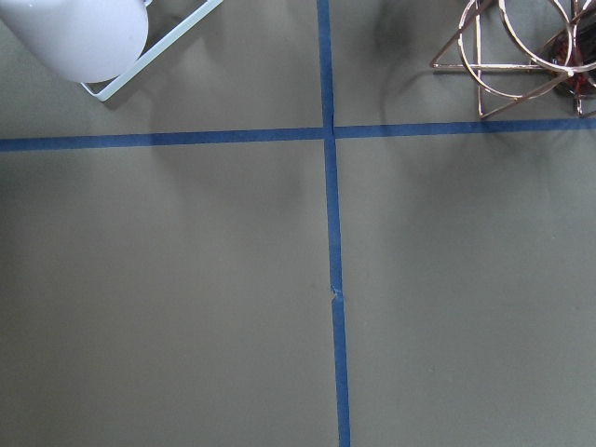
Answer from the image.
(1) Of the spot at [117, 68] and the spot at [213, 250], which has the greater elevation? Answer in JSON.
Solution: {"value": "spot at [117, 68]"}
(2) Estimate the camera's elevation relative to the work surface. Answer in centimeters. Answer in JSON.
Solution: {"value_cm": 36.1}
